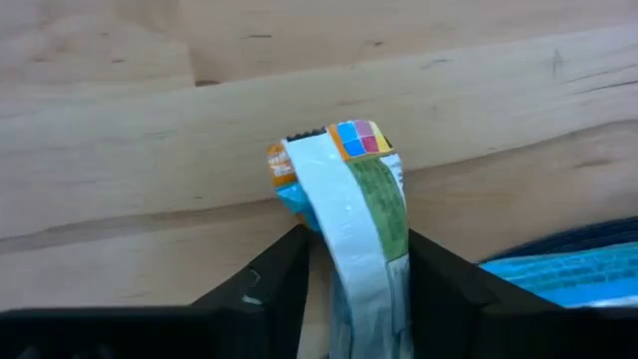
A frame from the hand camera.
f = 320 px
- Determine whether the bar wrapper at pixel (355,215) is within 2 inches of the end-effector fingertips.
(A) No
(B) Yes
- B
